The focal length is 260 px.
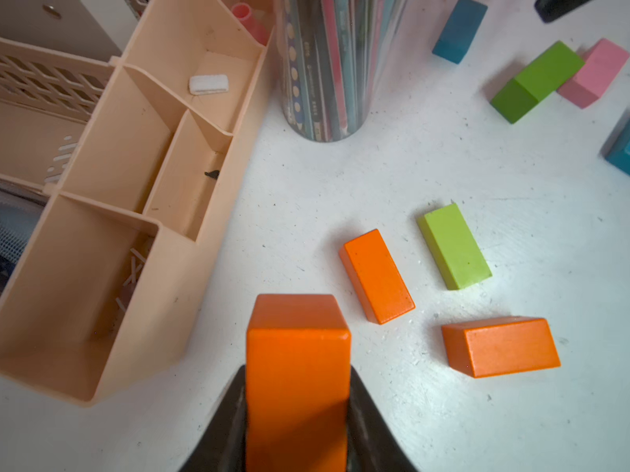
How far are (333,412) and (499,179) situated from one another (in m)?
0.254

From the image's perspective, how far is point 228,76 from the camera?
0.732 feet

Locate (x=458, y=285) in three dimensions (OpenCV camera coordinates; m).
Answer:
(0.108, 0.035, 0.212)

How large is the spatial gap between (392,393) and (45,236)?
241 millimetres

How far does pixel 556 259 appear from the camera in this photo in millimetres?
237

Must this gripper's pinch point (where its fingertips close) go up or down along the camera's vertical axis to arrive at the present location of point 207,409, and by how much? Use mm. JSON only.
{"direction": "down", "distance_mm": 73}

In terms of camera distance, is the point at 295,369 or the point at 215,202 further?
the point at 215,202

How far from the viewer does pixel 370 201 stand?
0.785ft

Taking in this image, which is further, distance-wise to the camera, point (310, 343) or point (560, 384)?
point (560, 384)

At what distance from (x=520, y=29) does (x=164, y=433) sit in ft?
1.573

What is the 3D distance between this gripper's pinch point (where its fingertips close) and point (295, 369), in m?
0.027

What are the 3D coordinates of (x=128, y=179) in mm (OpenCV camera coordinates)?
(-131, -37, 174)

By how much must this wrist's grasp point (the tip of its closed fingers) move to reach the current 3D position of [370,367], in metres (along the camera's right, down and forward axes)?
(0.049, 0.045, 0.113)

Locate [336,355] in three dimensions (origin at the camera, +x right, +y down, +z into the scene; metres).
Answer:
(0.006, 0.031, 0.074)

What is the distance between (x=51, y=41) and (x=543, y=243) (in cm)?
39.5

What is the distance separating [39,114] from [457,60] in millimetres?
420

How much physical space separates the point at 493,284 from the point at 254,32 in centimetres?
29.3

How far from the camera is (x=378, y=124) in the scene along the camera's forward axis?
0.257 metres

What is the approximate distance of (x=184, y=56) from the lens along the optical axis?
201 millimetres

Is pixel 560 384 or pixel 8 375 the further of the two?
pixel 560 384

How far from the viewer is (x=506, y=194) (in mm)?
248

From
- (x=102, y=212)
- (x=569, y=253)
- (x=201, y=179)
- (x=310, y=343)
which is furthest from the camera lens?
(x=569, y=253)

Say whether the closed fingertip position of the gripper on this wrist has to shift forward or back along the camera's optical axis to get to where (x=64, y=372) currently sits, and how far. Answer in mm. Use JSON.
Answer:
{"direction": "forward", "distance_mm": 30}

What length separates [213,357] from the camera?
202mm

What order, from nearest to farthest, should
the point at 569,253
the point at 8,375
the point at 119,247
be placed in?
the point at 8,375, the point at 119,247, the point at 569,253

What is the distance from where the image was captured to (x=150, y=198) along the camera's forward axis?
0.157m

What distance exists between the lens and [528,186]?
0.251 metres
